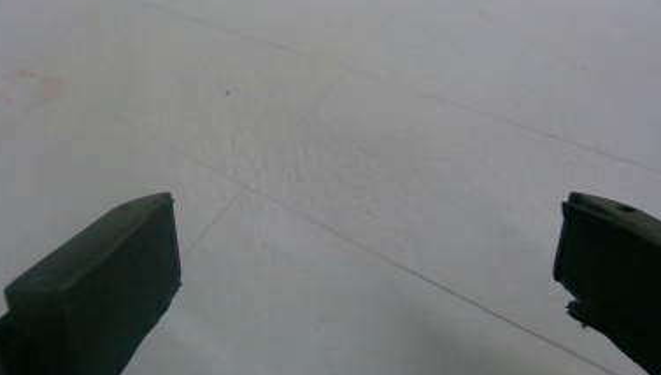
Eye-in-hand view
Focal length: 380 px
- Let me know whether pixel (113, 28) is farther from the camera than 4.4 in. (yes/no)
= yes
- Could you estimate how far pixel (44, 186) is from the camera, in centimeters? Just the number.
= 18.8
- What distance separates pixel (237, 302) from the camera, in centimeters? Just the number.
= 14.8
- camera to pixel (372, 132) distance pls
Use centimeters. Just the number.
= 19.0
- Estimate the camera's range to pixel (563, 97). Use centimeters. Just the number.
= 19.2
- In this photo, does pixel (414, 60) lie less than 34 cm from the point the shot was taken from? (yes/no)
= yes
